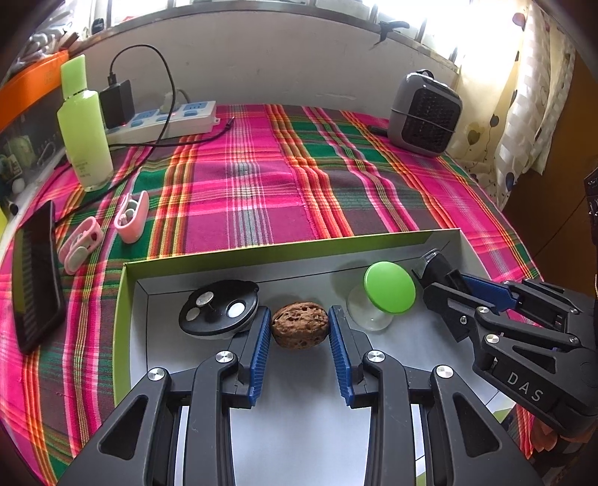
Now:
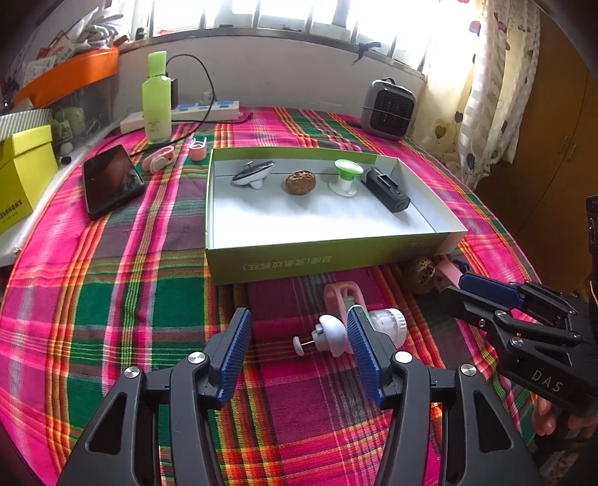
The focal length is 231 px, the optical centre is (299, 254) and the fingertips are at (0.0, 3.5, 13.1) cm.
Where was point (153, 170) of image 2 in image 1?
[71, 271]
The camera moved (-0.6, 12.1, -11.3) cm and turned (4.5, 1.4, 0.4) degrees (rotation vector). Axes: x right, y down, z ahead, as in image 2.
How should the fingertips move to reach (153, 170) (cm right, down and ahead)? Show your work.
Same point in image 1: (71, 271)
Lens distortion: too large to triangulate
Depth by eye ~ 21.8 cm
Right of the camera ~ -17.0 cm
Down from the camera ~ -9.8 cm
From the fingertips = (right, down, depth) - fingertips = (-17.0, -9.8, 21.8) - (0.0, 3.5, 13.1) = (-17.0, -13.3, 8.7) cm
Is that point where the fingertips would close? no
